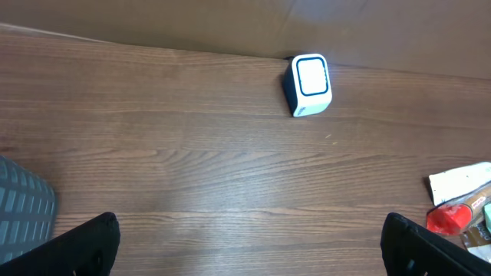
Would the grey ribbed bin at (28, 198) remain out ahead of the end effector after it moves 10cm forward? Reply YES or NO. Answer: YES
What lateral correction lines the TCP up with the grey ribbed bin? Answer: 30.4cm left
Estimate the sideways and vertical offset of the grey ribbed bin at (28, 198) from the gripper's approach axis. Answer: 30.4cm left, 15.3cm down
